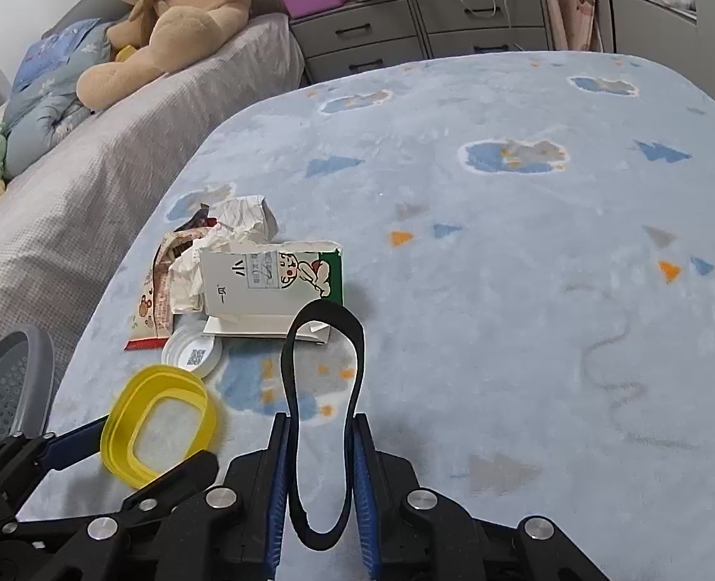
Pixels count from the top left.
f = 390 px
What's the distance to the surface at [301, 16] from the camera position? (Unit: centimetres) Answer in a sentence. From where the picture was taken, the surface at [301, 16] is about 117 centimetres away.
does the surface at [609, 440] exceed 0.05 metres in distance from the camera Yep.
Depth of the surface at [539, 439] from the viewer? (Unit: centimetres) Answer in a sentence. The camera is separated from the surface at [539, 439] by 14 centimetres.
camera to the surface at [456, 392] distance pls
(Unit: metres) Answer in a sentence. The distance from the camera to the surface at [456, 392] is 0.17 metres.
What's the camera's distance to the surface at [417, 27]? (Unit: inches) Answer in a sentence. The z-distance from the camera to the surface at [417, 27] is 45 inches.
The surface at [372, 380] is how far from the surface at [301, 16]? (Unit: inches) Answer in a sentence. The straight-line distance between the surface at [301, 16] and the surface at [372, 380] is 58 inches.
